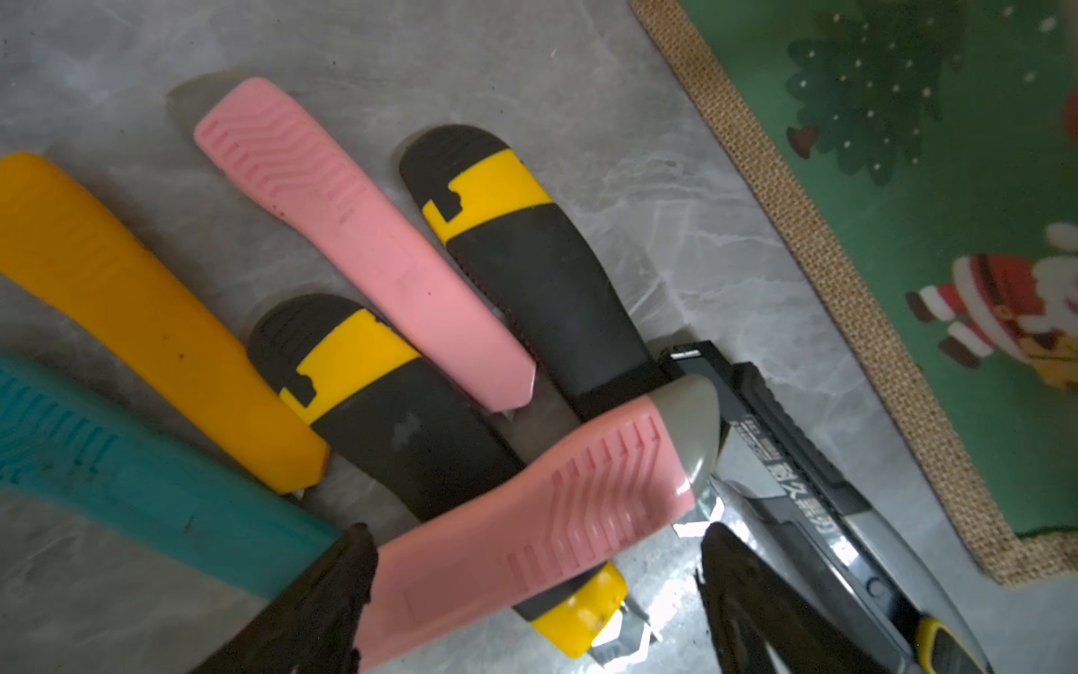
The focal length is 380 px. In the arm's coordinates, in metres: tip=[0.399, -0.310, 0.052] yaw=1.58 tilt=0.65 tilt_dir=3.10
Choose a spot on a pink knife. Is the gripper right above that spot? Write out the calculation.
Pink knife: at (554, 501)
Where the gripper would land: (534, 529)
Gap right in the picture ≈ 0.006 m
Gap up in the picture ≈ 0.007 m
Picture right, in the arm's axes = (cos(yaw), sin(yaw)) = (cos(1.58), sin(1.58)) = (-0.009, 1.000)
Picture up, in the arm's axes = (-sin(yaw), cos(yaw)) = (-1.000, -0.009)
Move = gap right × picture right + gap up × picture up = 0.006 × (-0.009, 1.000) + 0.007 × (-1.000, -0.009) = (-0.007, 0.006) m
Target = tip + move = (0.399, -0.310) + (-0.007, 0.006) = (0.392, -0.304) m
Length of the move = √((-0.007)² + 0.006²) = 0.009 m
Lined up (within 0.02 m)? 0.009 < 0.02, so yes
